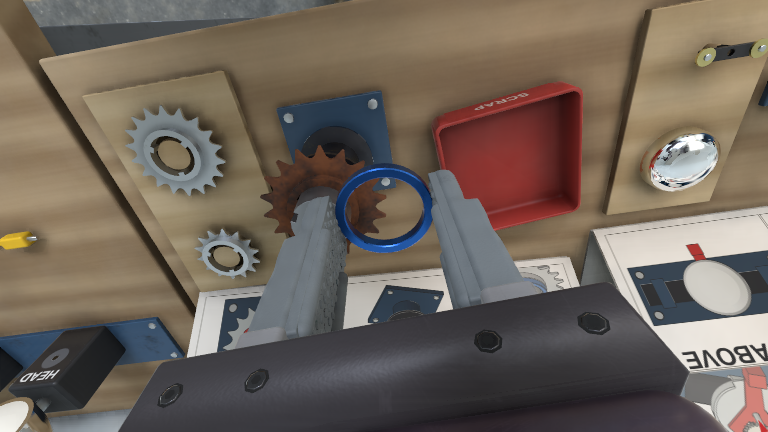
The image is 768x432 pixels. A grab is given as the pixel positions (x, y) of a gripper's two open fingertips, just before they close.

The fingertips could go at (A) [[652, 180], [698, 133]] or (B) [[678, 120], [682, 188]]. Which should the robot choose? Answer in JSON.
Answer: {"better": "B", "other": "too_narrow"}

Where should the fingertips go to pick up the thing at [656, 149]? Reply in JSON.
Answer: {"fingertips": [[640, 194], [712, 117]]}

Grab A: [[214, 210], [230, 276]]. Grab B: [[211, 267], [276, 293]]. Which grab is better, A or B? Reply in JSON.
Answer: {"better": "A", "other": "slips"}

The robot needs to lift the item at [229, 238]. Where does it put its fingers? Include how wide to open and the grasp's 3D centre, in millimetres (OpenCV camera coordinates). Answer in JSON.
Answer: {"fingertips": [[192, 227], [270, 265]], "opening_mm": 84, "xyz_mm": [-156, 33, 345]}

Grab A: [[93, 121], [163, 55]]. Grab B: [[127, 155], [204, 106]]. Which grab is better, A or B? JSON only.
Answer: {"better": "B", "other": "misses"}

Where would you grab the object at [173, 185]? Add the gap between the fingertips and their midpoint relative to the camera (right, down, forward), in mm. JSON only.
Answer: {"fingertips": [[136, 105], [219, 189]], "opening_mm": 90, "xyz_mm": [-176, -57, 289]}

